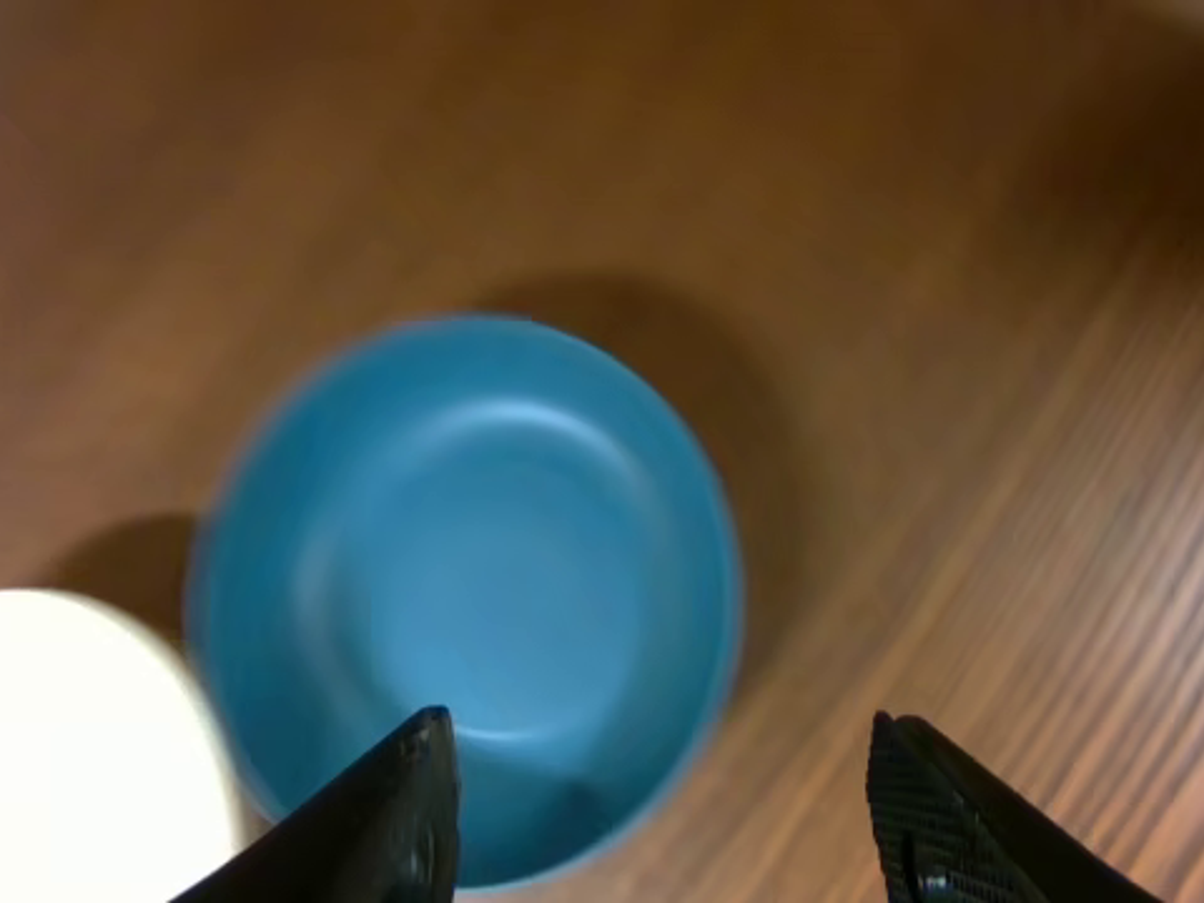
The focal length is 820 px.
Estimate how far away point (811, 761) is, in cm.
30.6
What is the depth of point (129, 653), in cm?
34.8
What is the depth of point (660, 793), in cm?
27.4
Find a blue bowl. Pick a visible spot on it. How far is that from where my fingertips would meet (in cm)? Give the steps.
Where the fingertips would meet: at (683, 747), depth ≈ 9.5 cm
Blue bowl: at (467, 550), depth ≈ 34.0 cm
Forward = object depth - fingertip depth = 34.0 - 9.5 = 24.5 cm
Right of the fingertips ≈ -9.0 cm
Down from the fingertips ≈ 0.8 cm
Distance = √(forward² + right² + down²) = √(24.5² + (-9.0)² + 0.8²) = 26.1 cm
